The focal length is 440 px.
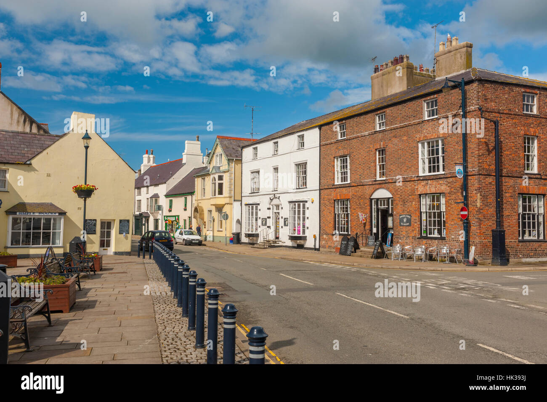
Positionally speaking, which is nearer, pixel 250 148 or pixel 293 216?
pixel 293 216

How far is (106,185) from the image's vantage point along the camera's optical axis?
26.2m

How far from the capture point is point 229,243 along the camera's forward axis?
40250mm

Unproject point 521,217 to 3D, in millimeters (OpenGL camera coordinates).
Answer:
(12070, -820, -21375)

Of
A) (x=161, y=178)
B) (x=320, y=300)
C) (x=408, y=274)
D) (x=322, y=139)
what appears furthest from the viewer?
(x=161, y=178)

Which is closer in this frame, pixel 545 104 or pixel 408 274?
pixel 408 274

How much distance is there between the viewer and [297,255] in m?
26.8

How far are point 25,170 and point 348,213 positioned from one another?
61.9 ft

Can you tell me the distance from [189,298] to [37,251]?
1924cm

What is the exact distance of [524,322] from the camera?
8727 mm

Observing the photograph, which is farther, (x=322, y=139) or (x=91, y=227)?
(x=322, y=139)

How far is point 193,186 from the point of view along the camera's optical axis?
5228 cm

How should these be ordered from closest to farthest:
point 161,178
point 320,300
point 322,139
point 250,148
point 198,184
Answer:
point 320,300, point 322,139, point 250,148, point 198,184, point 161,178

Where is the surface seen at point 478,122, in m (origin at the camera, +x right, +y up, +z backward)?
(9.54, 3.67, -20.44)

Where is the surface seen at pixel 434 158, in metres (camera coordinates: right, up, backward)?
(8.24, 2.20, -22.44)

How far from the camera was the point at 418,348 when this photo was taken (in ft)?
22.7

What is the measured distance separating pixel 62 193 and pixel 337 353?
884 inches

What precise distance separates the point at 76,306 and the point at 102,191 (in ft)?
56.3

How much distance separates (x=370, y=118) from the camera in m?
26.4

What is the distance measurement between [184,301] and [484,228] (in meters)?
16.0

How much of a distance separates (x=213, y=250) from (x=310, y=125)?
463 inches

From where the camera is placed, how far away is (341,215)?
28.3 meters

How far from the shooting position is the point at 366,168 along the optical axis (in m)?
26.4
